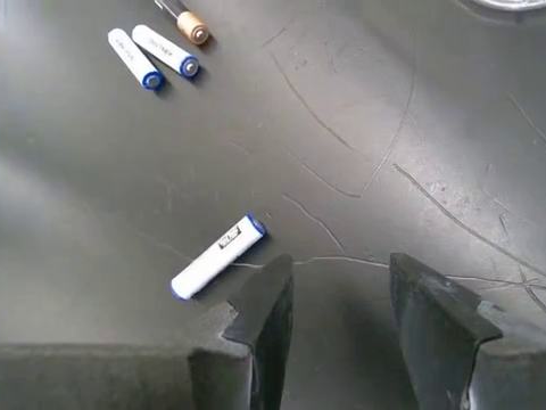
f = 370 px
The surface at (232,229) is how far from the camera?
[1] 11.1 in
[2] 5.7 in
2

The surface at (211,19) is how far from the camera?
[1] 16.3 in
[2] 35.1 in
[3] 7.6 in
3

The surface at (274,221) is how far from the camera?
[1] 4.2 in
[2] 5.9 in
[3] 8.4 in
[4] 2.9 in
2

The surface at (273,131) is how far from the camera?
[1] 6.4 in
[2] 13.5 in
1

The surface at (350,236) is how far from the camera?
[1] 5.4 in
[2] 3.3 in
1

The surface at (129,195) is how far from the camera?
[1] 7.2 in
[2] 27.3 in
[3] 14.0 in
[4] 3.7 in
1

